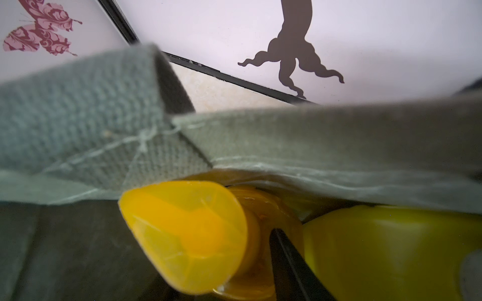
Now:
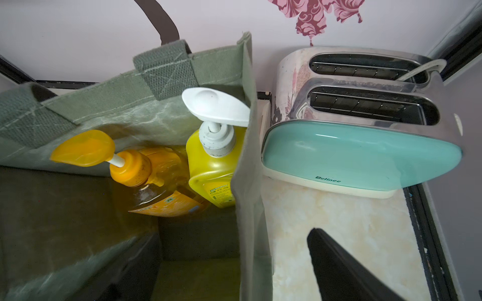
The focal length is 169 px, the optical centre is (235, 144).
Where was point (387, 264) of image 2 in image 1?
out of view
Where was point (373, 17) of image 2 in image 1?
out of view
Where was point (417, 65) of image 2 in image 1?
out of view
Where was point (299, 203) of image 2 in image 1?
out of view
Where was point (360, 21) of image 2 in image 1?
out of view
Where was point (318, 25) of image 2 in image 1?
out of view
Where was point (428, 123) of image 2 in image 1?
out of view
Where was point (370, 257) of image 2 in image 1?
out of view
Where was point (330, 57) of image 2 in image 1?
out of view
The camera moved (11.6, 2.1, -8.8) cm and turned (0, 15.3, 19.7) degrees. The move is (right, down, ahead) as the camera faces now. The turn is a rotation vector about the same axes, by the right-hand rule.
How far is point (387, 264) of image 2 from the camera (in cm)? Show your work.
Match in image 1: out of view, so can't triangulate
Depth by eye: about 30.5 cm
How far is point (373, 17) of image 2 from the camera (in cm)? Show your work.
Match in image 1: out of view, so can't triangulate
Depth by eye: about 33.4 cm
